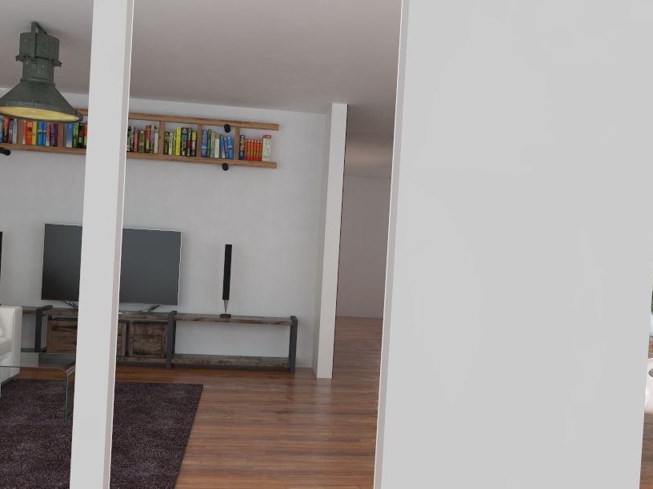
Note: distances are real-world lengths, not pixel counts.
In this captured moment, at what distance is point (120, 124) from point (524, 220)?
1.17 metres

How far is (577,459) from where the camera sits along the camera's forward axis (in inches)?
82.0

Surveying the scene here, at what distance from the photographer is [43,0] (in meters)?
4.11

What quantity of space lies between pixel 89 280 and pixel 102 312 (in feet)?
0.30

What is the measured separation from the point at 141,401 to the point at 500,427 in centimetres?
354

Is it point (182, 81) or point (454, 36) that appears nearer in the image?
point (454, 36)

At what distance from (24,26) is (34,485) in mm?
2950

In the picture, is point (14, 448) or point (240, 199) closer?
point (14, 448)

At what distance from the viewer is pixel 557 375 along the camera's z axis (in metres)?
2.07

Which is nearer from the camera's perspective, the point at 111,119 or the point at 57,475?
the point at 111,119

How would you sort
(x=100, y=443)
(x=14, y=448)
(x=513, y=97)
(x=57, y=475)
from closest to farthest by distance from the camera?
(x=100, y=443) < (x=513, y=97) < (x=57, y=475) < (x=14, y=448)

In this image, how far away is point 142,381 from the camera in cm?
585

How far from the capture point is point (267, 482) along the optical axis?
351 cm

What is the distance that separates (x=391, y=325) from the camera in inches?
79.4

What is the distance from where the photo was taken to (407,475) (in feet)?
6.64

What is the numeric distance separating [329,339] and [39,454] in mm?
3170

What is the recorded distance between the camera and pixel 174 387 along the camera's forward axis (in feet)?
18.3

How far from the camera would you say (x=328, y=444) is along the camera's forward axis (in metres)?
4.25

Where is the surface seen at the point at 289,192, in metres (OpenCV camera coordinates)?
(-0.36, -0.50, 6.97)

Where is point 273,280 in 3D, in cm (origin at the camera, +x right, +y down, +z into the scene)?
(-52, 35, 695)

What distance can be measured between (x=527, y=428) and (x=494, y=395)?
14 centimetres

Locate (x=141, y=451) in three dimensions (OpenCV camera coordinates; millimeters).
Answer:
(-1006, 1128, 3834)

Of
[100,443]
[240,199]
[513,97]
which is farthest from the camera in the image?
[240,199]
